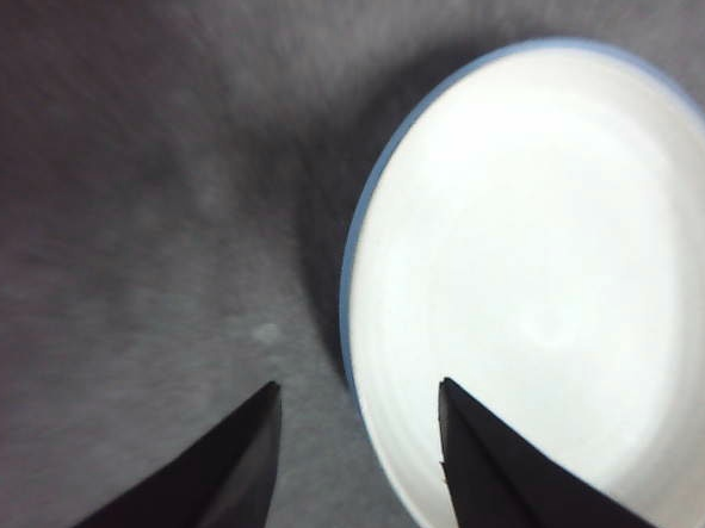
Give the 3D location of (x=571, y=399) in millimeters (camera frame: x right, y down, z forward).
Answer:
(98, 61, 242)

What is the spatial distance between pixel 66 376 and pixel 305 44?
14.1cm

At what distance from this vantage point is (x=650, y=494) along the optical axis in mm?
235

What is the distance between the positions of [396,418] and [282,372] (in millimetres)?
45

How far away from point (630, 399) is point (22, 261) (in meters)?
0.256

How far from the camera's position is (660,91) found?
0.223 m

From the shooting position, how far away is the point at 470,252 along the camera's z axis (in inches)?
8.61

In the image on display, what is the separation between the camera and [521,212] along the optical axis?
0.754ft

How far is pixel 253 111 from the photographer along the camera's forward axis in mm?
195

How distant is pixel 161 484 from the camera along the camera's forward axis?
81 mm

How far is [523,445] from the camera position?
9.0 centimetres

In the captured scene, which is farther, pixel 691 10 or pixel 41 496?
pixel 691 10

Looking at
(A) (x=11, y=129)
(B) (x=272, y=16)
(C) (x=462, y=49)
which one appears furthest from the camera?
(C) (x=462, y=49)

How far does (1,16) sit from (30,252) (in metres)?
0.073

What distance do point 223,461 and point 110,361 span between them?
0.364 feet

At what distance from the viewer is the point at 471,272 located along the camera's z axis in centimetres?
21.9

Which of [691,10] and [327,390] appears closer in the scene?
[327,390]

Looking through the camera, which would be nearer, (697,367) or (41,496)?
(41,496)

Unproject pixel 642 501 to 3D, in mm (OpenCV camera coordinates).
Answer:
(126, 103, 234)

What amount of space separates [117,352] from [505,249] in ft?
0.501

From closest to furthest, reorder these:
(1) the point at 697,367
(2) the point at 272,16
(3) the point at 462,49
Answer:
(2) the point at 272,16, (3) the point at 462,49, (1) the point at 697,367

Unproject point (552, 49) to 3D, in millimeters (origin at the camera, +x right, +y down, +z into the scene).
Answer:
(74, -79, 200)

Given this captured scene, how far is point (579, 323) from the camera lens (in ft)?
0.798
